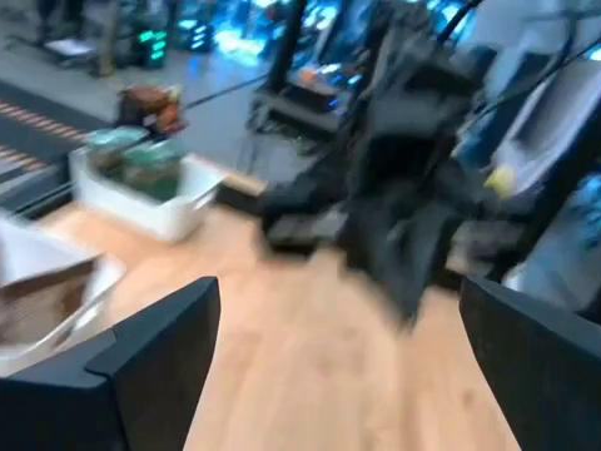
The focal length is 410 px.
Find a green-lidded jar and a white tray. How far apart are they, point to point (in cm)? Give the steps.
Green-lidded jar: pixel (153, 160), depth ≈ 60.8 cm
White tray: pixel (169, 219), depth ≈ 61.0 cm
Difference in the image plane ≈ 9.1 cm
Depth difference = 61.0 - 60.8 = 0.2 cm
Straight-line distance = √(difference in the image plane² + depth difference²) = √(9.1² + 0.2²) = 9.1 cm
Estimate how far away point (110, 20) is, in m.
4.21
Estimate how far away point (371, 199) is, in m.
0.27
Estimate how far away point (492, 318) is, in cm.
9.0
